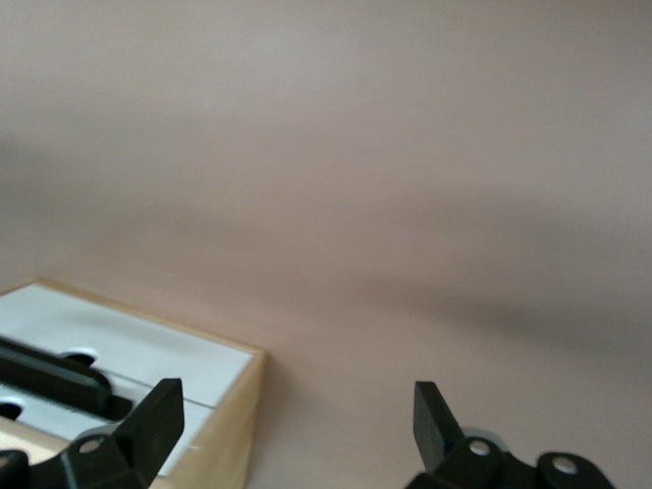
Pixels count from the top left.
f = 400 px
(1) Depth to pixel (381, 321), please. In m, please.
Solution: 0.431 metres.
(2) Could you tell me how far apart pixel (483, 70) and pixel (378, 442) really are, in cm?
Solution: 42.4 centimetres.
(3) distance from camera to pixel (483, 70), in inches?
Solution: 13.3 inches.
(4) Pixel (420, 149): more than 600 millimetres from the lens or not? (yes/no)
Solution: No.
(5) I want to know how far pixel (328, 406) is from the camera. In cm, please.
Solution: 48.1 centimetres.
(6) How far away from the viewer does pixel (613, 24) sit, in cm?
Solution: 31.0 centimetres.
